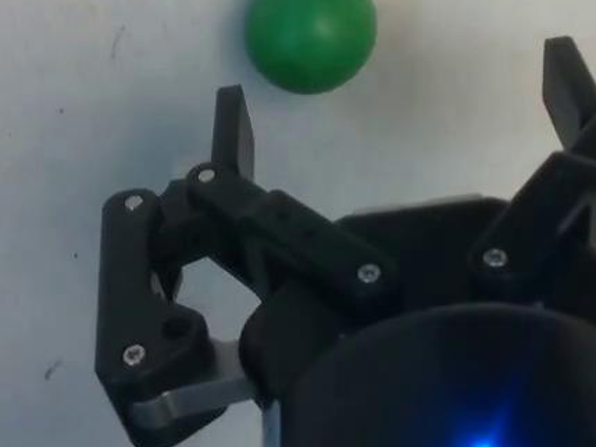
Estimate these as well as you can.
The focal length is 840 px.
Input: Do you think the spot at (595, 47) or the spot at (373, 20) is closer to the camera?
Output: the spot at (373, 20)
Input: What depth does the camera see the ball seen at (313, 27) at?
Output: 25.8 cm
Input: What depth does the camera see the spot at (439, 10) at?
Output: 29.9 cm
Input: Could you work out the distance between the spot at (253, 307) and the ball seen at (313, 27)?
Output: 16.0 cm
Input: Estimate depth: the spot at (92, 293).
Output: 36.9 cm
